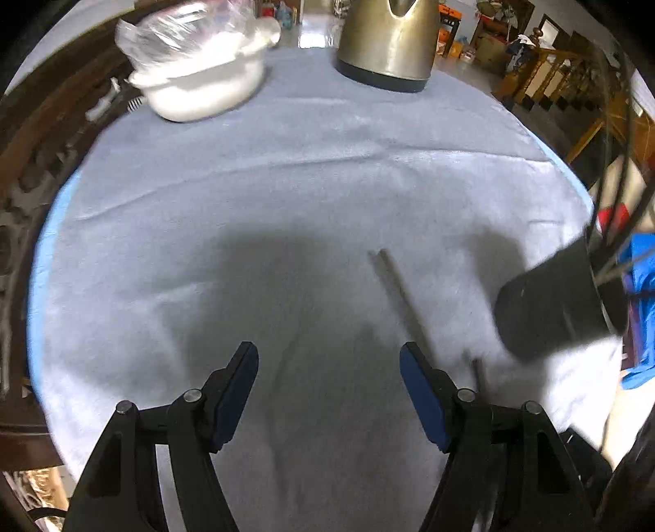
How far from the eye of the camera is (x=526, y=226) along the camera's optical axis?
0.683 ft

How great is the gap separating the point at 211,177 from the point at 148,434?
197 mm

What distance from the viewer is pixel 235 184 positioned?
0.187 meters

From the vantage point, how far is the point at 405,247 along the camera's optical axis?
0.586ft

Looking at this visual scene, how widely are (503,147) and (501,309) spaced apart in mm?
268

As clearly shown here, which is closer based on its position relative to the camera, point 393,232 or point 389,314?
point 389,314

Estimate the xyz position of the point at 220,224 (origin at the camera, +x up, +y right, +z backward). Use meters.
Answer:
(0.042, -0.079, -0.172)

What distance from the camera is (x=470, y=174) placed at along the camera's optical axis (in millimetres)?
222

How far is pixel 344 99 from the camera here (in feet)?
0.832

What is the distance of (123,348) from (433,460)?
8.86 inches

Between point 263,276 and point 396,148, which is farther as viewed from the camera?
point 396,148

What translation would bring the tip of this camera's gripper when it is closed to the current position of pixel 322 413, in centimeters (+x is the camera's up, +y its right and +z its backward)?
(-4.2, -0.2, -0.2)

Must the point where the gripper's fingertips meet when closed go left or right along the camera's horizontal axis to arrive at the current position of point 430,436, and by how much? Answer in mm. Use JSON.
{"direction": "right", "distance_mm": 36}

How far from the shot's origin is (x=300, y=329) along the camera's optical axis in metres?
0.150

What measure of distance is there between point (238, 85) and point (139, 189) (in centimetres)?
15.0

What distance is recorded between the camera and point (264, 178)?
0.191 meters

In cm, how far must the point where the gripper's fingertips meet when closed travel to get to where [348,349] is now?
2.3

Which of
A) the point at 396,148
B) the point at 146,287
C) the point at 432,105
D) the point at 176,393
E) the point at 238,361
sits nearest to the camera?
the point at 238,361

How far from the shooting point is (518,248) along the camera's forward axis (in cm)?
19.4

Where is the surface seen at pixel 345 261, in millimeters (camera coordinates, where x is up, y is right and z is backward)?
(13, 13, -170)

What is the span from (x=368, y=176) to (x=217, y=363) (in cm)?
18.6

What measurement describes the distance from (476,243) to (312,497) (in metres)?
0.229

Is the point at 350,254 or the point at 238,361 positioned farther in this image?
the point at 350,254

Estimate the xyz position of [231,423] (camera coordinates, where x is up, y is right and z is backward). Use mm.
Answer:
(-50, -33, -73)

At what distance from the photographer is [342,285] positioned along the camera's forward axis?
6.42 inches

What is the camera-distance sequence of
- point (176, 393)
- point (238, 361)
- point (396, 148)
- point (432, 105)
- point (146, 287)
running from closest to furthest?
1. point (238, 361)
2. point (176, 393)
3. point (146, 287)
4. point (396, 148)
5. point (432, 105)

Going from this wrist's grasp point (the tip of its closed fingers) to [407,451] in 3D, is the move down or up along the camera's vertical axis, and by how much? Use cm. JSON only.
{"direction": "down", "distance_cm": 7.3}
